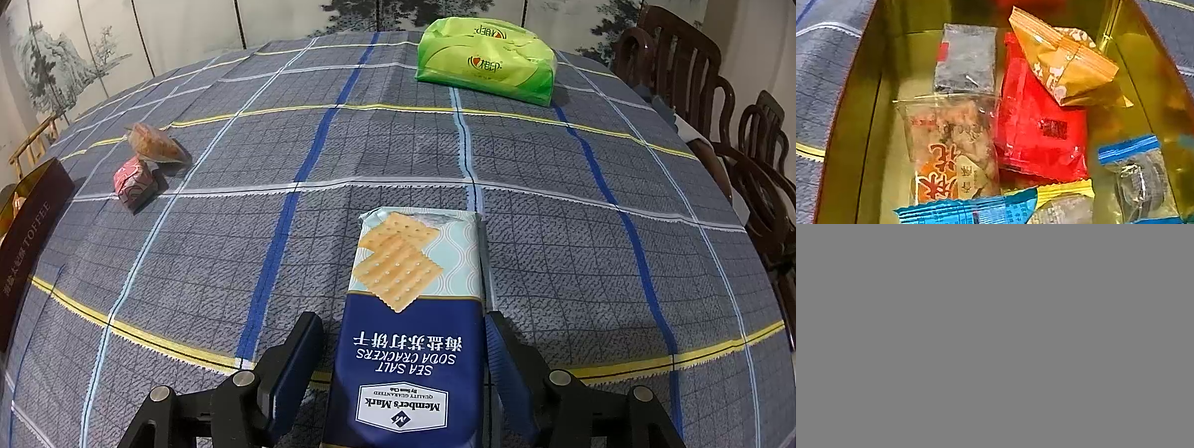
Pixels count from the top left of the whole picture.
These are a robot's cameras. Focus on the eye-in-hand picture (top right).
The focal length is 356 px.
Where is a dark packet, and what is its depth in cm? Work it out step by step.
Position in the image: (966, 57)
Endpoints: (937, 58), (996, 61)
Span in the image = sqrt((996 - 937)^2 + (61 - 58)^2) = 59 px
Actual span ≈ 3.5 cm
Depth = focal length * actual span / span in the image = 356 * 3.5 / 59 = 21.1 cm
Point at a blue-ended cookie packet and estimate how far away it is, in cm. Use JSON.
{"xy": [1144, 193], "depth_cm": 16.5}
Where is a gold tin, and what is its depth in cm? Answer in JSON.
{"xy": [845, 132], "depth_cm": 16.0}
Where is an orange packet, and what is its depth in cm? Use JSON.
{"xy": [1060, 60], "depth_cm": 18.5}
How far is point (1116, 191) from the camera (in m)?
0.18
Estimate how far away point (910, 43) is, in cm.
24.9
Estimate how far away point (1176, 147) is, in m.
0.17
